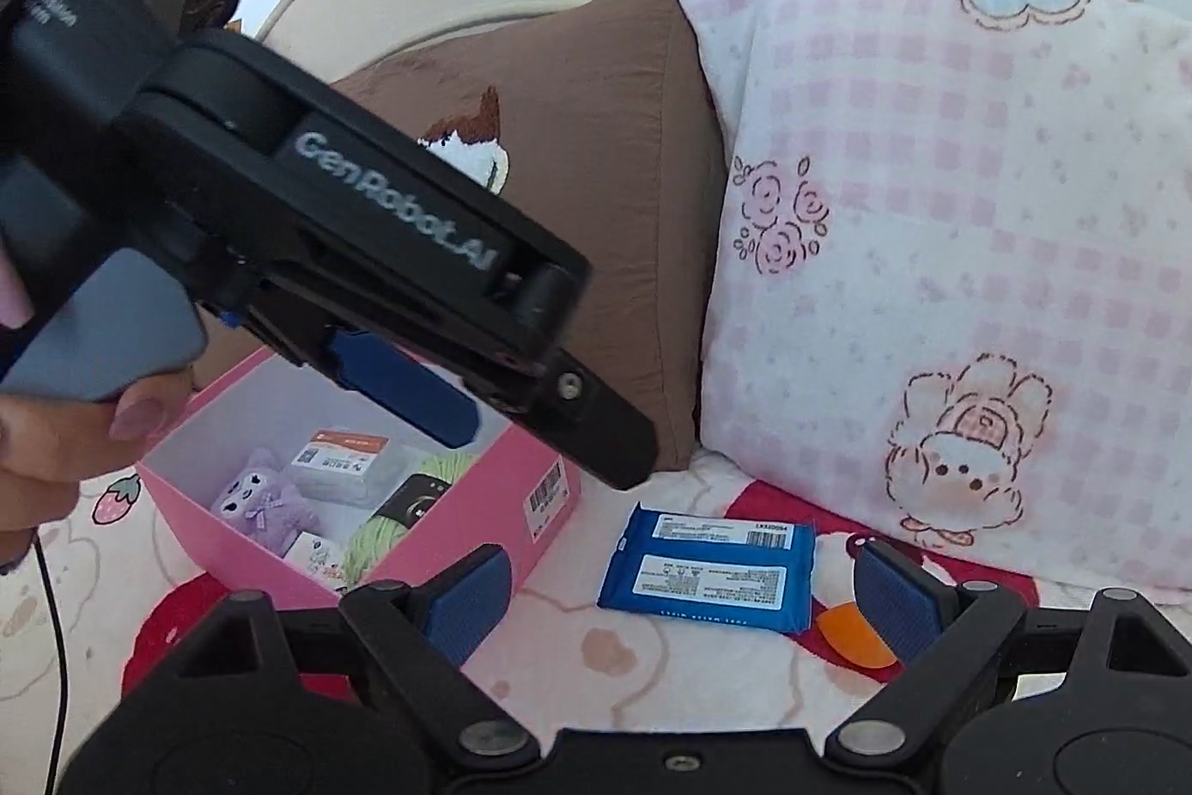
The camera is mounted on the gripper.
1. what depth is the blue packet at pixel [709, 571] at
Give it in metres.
0.39 metres.
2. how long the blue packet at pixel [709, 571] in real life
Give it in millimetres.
127 millimetres.
